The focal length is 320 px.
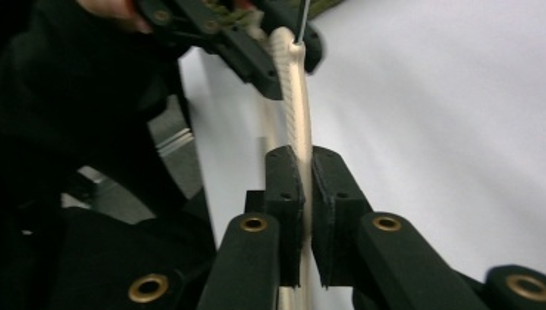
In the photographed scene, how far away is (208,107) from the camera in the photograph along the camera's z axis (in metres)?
0.345

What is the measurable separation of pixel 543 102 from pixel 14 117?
16.55 inches

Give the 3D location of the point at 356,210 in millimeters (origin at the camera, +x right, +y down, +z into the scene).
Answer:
(21, 14, 82)

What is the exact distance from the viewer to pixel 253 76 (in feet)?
0.512

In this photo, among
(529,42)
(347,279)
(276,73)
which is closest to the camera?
(347,279)

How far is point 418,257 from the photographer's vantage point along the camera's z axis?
0.207 ft

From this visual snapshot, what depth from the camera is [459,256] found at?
16.4cm

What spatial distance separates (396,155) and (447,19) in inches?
5.81

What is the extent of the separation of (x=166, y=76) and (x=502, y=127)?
1.279 feet

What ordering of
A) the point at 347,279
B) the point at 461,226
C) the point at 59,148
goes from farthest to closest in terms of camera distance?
the point at 59,148
the point at 461,226
the point at 347,279

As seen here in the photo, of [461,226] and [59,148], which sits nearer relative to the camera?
[461,226]

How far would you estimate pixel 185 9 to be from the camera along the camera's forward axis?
0.146m

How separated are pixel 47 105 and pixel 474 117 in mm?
348

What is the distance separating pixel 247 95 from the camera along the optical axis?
328 millimetres

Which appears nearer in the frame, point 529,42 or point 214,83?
point 529,42

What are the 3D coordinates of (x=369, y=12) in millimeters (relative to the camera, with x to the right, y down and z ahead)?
(99, -146, 326)

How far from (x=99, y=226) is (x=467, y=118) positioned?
1.029ft

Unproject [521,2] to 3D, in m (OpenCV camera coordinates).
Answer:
(0.198, -0.121, 0.252)

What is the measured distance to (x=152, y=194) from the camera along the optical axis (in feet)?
1.661

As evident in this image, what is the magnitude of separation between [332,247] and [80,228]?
298 millimetres

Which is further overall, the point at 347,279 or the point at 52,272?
the point at 52,272

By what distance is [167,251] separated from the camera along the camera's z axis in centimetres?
27.6

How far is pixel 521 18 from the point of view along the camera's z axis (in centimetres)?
24.3
